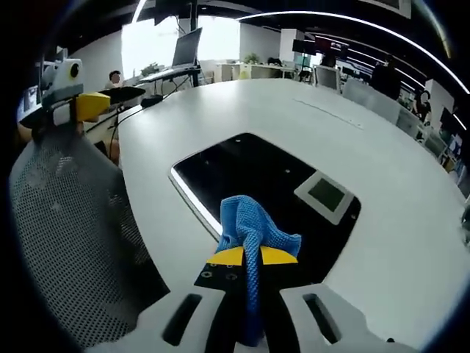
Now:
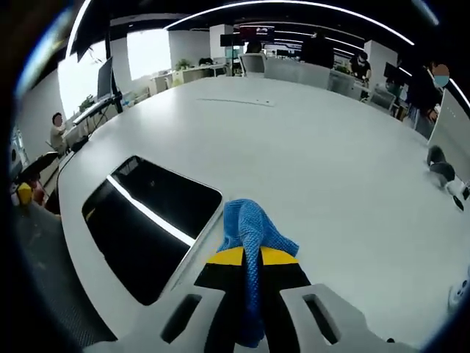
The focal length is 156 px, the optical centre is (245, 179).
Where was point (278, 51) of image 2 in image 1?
[344, 69]
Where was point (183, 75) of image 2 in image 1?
[252, 69]
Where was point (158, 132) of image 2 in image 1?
[265, 117]
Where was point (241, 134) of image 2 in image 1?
[348, 147]
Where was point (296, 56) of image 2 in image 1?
[360, 77]
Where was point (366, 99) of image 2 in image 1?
[420, 141]
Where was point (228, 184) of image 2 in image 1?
[353, 187]
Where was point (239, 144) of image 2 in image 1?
[350, 156]
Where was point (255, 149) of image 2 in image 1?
[363, 165]
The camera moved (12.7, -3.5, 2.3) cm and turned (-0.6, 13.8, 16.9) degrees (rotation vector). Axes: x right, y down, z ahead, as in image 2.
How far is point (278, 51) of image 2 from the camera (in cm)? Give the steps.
Match in image 1: (344, 69)
Lens distortion: too large to triangulate
Depth by eye ≈ 421.1 cm
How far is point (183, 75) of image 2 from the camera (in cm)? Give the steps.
Match in image 1: (252, 69)
Lens distortion: too large to triangulate
Depth by eye ≈ 299.4 cm
